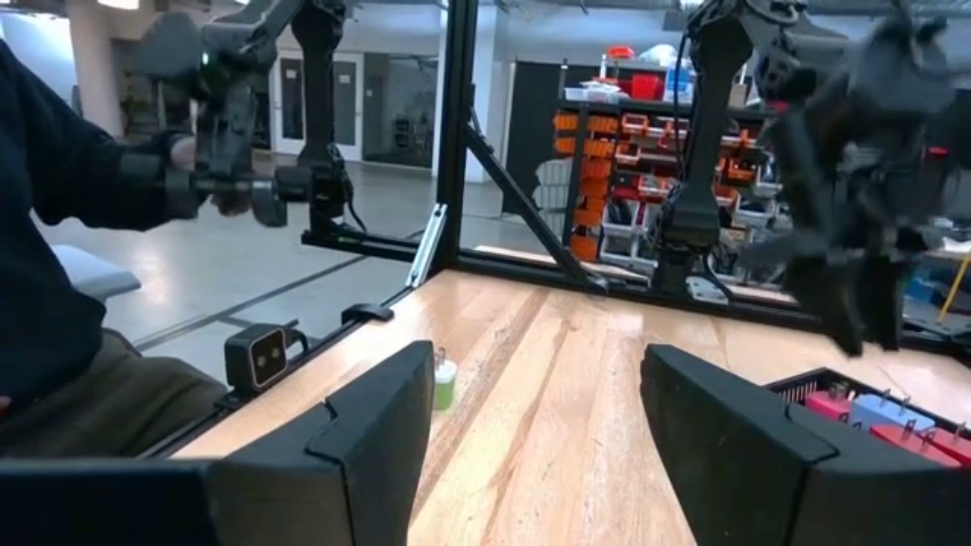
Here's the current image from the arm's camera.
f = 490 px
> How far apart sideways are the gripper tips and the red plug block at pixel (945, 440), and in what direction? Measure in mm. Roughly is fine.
right 316 mm
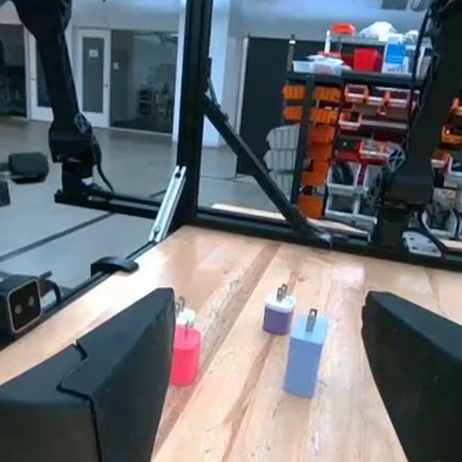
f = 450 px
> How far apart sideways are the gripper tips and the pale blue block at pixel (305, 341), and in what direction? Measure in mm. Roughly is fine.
right 59 mm
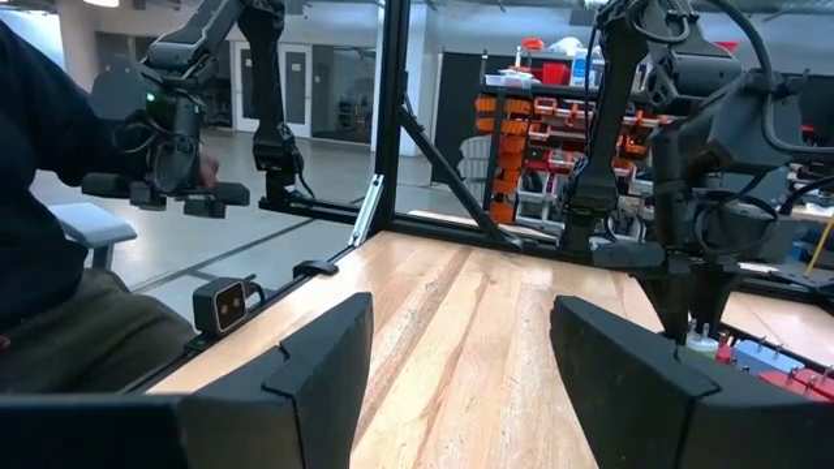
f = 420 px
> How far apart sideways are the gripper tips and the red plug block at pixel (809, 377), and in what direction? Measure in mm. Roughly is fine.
right 317 mm
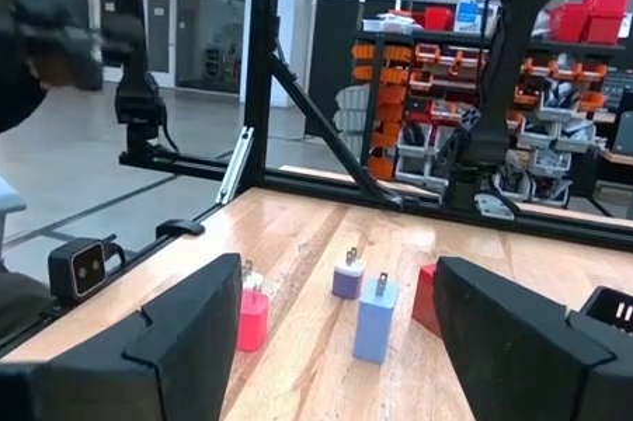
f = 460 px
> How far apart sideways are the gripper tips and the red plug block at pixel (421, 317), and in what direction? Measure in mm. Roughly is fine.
right 118 mm
